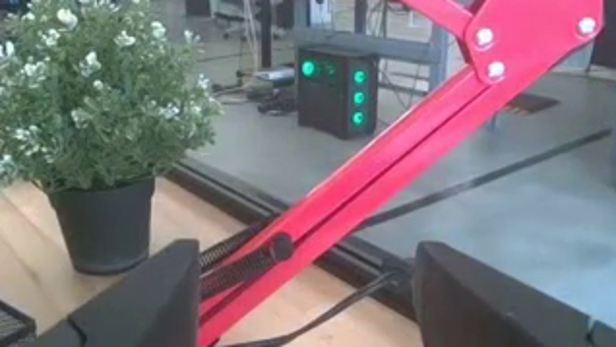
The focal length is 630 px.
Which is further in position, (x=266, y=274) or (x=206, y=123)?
(x=206, y=123)

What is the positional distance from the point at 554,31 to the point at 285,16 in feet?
12.554

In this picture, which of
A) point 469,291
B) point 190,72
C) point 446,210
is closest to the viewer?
point 469,291

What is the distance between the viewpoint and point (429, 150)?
258 millimetres

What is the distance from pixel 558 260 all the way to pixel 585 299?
0.244 meters

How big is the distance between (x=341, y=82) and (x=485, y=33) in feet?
10.701

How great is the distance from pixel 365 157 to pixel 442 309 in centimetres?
17.0

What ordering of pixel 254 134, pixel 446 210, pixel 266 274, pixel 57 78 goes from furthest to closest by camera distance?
pixel 254 134 → pixel 446 210 → pixel 57 78 → pixel 266 274

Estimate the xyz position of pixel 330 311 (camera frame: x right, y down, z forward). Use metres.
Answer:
(0.014, 0.093, 0.434)

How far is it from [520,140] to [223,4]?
1.963 metres

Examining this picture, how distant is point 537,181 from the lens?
303.7cm

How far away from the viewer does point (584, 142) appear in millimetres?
3450

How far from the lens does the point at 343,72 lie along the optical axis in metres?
3.451

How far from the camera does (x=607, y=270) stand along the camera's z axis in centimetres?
228.0

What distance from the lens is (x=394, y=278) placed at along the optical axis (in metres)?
0.475

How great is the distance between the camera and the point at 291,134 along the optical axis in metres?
3.609

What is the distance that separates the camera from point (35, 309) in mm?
453

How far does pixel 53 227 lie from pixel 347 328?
0.314 meters

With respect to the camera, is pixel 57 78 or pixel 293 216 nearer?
pixel 293 216

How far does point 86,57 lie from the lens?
0.415m

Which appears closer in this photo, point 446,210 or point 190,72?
point 190,72

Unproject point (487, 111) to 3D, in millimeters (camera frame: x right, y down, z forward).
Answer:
(69, -24, 254)

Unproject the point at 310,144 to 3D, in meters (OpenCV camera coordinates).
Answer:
(0.007, -0.157, 3.452)
